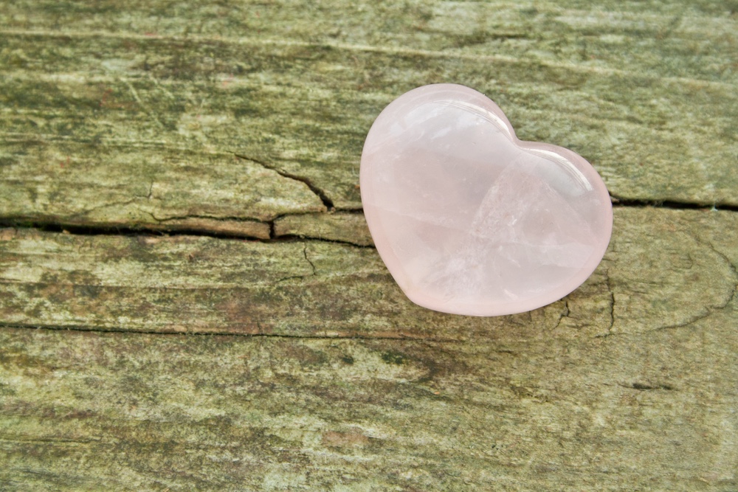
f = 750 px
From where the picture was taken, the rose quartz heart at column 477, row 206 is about 12 cm away.
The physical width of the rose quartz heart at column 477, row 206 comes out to 4 cm.
